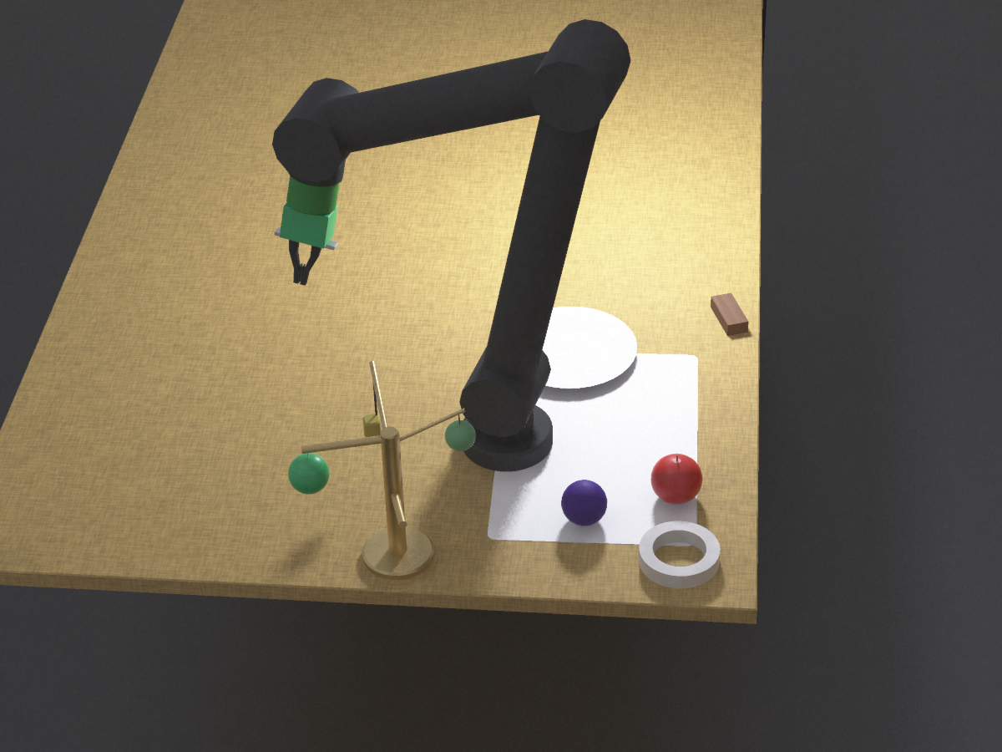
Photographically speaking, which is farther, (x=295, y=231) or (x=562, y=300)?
(x=562, y=300)

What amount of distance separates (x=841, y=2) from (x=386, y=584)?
11.205 ft

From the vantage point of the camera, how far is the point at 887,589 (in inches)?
167.53

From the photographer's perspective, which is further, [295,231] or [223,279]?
[223,279]

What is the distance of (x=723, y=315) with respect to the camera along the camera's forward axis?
355.0 cm

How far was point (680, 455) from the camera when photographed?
320.9 centimetres

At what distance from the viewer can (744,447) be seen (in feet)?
10.911

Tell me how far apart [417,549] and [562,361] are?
49.0 cm

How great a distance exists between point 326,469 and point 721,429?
2.191 feet

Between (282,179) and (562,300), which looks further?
(282,179)

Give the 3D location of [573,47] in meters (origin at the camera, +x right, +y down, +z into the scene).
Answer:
(0.094, -0.425, 2.861)

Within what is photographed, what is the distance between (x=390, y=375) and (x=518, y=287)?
0.446 metres

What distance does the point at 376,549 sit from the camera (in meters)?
3.147

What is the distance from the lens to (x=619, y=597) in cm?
308.0

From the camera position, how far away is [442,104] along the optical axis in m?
2.990

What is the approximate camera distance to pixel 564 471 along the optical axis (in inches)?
129.55

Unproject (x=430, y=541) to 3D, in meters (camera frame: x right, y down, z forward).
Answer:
(-0.101, 0.236, 3.159)

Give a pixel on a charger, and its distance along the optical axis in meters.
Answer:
(371,425), 3.197 meters
